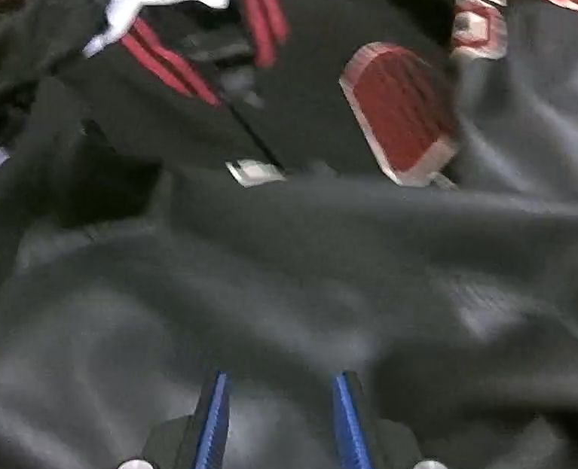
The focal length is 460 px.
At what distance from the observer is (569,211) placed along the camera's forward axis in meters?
0.204

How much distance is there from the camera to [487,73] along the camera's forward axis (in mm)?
285

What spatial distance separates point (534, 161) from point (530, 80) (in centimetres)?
8.8

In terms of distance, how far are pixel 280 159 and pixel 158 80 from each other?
0.430ft

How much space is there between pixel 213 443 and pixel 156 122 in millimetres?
293

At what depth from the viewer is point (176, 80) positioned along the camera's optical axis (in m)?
0.374

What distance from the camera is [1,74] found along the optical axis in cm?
42.8

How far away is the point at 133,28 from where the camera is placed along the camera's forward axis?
388 mm

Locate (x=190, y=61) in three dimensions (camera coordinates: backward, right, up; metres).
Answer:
(-0.385, -0.086, 0.155)

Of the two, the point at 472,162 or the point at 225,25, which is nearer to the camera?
the point at 472,162

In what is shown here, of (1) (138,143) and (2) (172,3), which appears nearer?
(1) (138,143)

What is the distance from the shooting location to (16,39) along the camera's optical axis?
0.425 m

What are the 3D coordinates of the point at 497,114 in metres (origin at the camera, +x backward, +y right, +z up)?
(-0.275, 0.135, 0.081)

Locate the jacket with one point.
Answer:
(356,260)

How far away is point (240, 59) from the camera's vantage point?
40.1 centimetres

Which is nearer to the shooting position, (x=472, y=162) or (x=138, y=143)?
(x=472, y=162)

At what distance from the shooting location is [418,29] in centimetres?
38.3

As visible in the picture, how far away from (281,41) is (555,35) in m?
0.235
